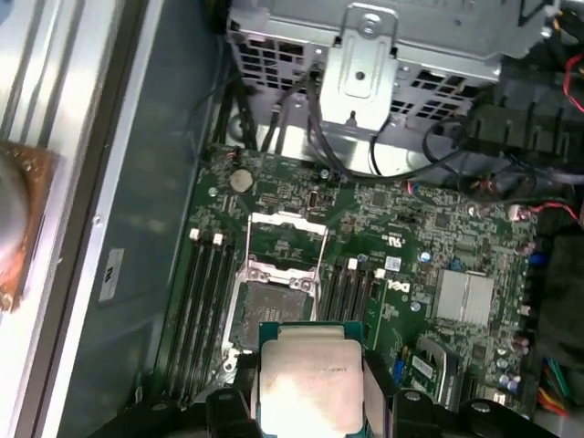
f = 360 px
Not the pixel distance, the real one: how far is pixel column 349, row 377 from the cpu cover at column 287, row 217?
approximately 184 mm
Not the pixel distance, the real one: how far is pixel column 346, row 161 from the round coin battery at column 240, row 180?
approximately 100 mm
Not the pixel distance, the real one: how far is pixel column 138, row 211 from pixel column 476, row 363?
approximately 298 mm
Not the pixel distance, the real one: how far is pixel column 93, row 353 from pixel column 348, row 328?
approximately 150 mm
Let me know the depth of pixel column 349, row 377.
approximately 149 mm
